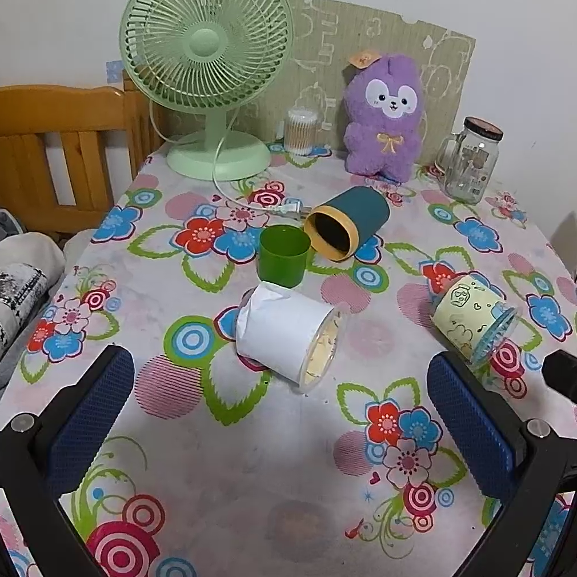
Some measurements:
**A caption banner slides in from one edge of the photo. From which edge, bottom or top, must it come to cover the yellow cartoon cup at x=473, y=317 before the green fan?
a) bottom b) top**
a) bottom

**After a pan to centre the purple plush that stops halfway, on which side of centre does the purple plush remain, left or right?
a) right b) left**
a) right

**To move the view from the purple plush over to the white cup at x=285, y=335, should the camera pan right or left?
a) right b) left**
b) left

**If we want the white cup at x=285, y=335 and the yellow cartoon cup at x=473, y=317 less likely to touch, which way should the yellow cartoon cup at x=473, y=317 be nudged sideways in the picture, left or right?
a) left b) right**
b) right

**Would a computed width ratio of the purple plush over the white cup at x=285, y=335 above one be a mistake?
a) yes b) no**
b) no

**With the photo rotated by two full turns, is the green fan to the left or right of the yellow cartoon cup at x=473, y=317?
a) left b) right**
a) left

